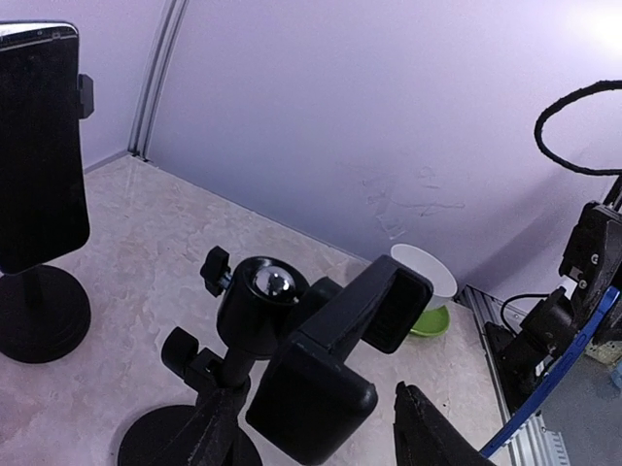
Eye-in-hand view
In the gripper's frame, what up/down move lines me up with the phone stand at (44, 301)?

79 mm down.

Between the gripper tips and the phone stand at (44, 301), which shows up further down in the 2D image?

The gripper tips.

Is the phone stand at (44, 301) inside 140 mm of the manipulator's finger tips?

No.

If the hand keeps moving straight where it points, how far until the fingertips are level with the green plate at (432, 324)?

Around 306 mm.

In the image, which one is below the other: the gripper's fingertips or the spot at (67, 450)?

The spot at (67, 450).

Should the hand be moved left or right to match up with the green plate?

Right.

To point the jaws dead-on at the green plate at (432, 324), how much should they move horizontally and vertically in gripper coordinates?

180 mm right, then 245 mm down.

